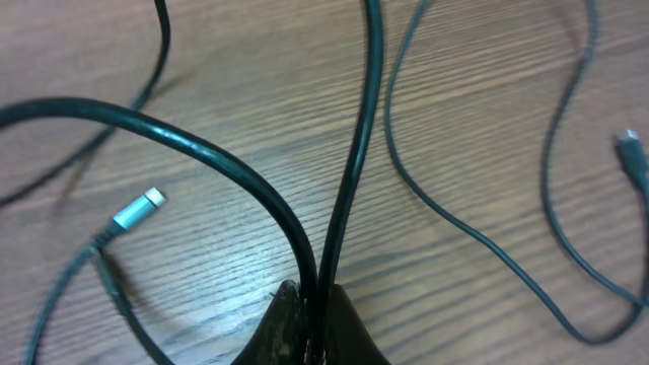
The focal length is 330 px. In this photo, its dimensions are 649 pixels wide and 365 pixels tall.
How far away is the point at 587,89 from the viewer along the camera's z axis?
24.7cm

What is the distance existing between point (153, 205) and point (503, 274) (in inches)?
8.62

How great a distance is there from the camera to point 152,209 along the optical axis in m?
0.198

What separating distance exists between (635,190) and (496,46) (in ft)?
0.460

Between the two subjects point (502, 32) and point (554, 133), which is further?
point (502, 32)

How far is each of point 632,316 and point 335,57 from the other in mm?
254

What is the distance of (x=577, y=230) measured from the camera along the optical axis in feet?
0.704

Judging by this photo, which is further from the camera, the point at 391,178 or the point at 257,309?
the point at 391,178

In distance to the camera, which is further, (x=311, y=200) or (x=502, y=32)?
(x=502, y=32)

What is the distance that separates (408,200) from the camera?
212mm

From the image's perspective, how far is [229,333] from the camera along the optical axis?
182mm

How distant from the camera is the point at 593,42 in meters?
0.259

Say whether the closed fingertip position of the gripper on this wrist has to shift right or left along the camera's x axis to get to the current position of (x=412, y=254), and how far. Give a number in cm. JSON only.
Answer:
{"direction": "right", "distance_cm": 5.6}

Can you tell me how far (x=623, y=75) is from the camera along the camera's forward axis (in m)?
0.253

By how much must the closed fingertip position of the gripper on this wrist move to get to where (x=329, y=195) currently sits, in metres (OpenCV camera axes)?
(0.005, -0.026, 0.114)

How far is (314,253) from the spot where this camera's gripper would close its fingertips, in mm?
103

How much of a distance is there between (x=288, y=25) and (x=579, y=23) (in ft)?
0.769

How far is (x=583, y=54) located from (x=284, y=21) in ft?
0.768

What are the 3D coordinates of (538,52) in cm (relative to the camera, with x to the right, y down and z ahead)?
(16.9, -10.0, 25.3)

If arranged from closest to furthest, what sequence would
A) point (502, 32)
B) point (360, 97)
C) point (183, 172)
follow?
point (183, 172)
point (360, 97)
point (502, 32)

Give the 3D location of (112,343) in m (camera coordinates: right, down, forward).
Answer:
(-0.114, 0.088, 0.177)

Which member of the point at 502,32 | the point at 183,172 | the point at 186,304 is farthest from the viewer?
the point at 502,32

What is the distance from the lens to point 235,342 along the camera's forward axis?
7.14 inches

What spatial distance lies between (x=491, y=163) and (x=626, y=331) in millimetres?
127

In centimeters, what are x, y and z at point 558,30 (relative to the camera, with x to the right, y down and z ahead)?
(18.9, -12.0, 26.0)

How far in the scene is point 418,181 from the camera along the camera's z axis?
0.215m

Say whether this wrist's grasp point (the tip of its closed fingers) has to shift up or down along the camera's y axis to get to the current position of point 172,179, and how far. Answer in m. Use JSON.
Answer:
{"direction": "up", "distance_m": 0.035}
